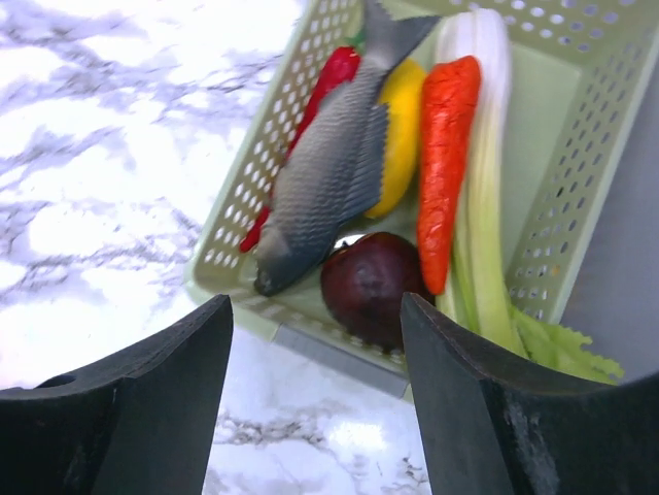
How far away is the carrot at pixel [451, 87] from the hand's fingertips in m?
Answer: 0.163m
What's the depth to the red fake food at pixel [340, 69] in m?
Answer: 0.274m
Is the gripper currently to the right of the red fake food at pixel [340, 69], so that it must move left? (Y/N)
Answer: N
